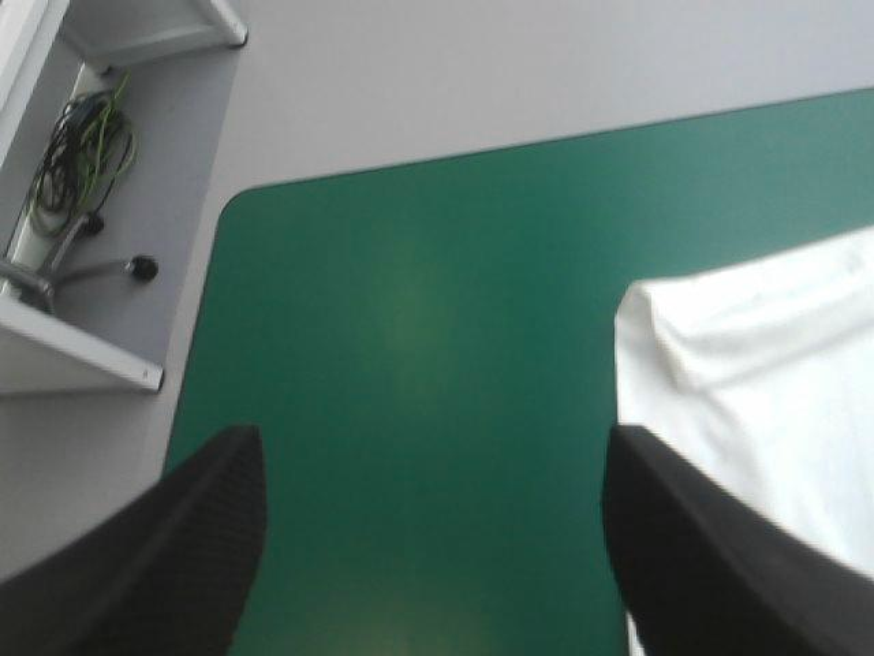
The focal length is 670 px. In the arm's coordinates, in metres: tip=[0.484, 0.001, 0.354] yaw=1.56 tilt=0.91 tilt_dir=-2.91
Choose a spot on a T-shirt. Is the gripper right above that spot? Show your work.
T-shirt: pixel (765, 397)
Where the gripper would land: (607, 606)
Gap right in the image ≈ 0.101 m
Gap up in the image ≈ 0.098 m
Image right, in the arm's axes = (cos(yaw), sin(yaw)) = (cos(1.56), sin(1.56)) = (0.011, 1.000)
Image up, in the arm's axes = (-sin(yaw), cos(yaw)) = (-1.000, 0.011)
Move = gap right * image right + gap up * image up = 0.101 * (0.011, 1.000) + 0.098 * (-1.000, 0.011) = (-0.097, 0.102) m
New position = tip + move = (0.484, 0.001) + (-0.097, 0.102) = (0.387, 0.103) m
Distance to move = sqrt((-0.097)^2 + 0.102^2) = 0.141 m
Lined up (within 0.02 m)? 0.141 >= 0.02, so no
